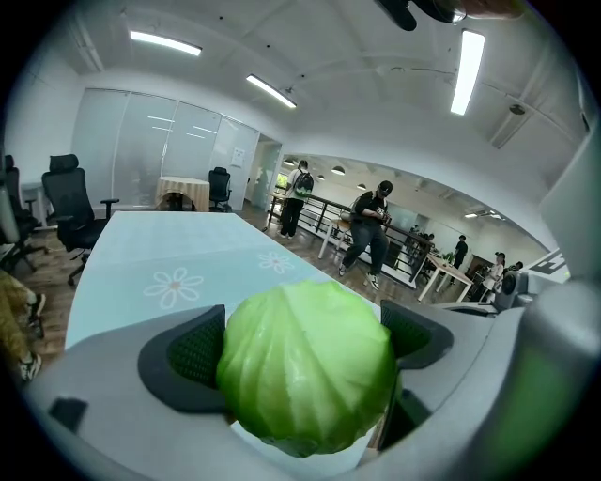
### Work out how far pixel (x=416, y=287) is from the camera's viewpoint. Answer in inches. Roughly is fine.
It's about 98 in away.

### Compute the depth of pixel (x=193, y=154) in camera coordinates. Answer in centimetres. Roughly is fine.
Around 231 cm.

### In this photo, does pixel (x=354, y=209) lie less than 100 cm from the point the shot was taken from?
No

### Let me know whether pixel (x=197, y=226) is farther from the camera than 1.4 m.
No

